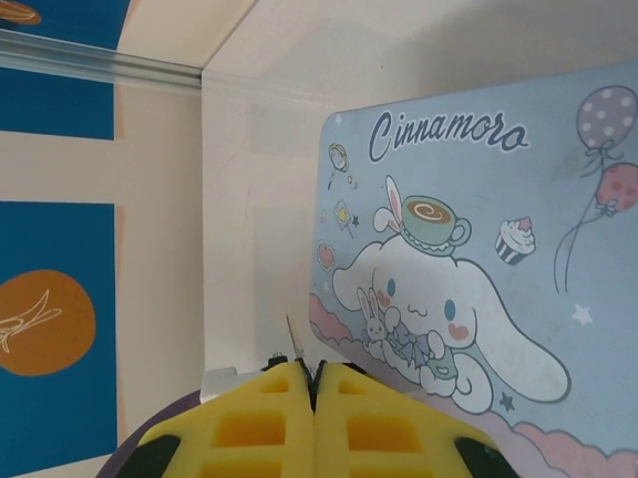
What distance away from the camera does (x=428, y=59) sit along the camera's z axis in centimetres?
27.9

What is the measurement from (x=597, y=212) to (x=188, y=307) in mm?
745

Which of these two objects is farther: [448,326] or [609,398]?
[448,326]

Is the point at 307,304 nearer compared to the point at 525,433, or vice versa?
the point at 525,433

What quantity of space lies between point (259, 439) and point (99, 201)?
73.5 cm

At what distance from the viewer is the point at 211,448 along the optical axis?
0.061 meters

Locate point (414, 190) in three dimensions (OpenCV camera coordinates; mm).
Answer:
(38, -19, 172)

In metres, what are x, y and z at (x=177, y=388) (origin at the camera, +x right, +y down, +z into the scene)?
(-0.251, 0.267, 0.767)

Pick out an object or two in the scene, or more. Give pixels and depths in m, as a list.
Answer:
- key [292, 338]: 0.428 m

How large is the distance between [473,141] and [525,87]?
0.076 feet

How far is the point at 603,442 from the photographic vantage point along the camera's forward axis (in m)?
0.115

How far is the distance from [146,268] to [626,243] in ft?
2.431

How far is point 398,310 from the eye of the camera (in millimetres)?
184

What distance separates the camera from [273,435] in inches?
2.85

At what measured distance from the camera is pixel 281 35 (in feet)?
1.508

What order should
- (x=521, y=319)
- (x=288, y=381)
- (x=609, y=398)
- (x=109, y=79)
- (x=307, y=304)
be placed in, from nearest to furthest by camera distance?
1. (x=288, y=381)
2. (x=609, y=398)
3. (x=521, y=319)
4. (x=307, y=304)
5. (x=109, y=79)

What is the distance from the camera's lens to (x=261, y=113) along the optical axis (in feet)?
1.664

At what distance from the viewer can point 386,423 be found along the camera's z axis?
7.2 cm
